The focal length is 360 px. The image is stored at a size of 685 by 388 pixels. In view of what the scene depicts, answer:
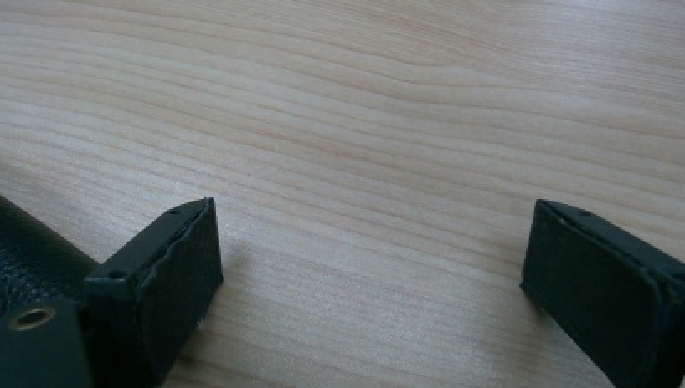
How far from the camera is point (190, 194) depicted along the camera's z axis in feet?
0.360

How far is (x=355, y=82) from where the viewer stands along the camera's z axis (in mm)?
132

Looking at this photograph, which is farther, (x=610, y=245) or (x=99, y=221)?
(x=99, y=221)

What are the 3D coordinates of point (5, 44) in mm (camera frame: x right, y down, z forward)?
(-133, -59, 142)

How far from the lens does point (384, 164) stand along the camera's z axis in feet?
0.377

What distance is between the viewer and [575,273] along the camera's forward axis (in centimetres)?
7.3

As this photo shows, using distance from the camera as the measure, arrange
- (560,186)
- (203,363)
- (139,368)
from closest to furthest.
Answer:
(139,368) < (203,363) < (560,186)

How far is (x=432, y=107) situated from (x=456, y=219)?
0.043 m

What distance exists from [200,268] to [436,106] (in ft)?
0.304

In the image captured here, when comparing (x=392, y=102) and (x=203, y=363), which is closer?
(x=203, y=363)

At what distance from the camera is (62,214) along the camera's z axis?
0.349 feet

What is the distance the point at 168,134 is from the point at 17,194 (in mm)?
47

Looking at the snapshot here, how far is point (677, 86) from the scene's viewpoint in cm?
13.2

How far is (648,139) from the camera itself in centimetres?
12.0

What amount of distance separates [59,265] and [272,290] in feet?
0.162

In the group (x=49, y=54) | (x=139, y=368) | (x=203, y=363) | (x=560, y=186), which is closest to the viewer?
(x=139, y=368)

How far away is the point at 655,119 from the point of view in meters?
0.125

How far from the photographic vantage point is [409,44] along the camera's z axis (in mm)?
142

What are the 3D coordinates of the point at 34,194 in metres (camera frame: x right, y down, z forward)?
(-0.095, 0.000, 0.110)

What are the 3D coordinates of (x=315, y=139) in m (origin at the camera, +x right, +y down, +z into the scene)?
(-0.009, -0.018, 0.120)

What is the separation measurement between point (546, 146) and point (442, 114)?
0.115 ft

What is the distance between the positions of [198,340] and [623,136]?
0.145m
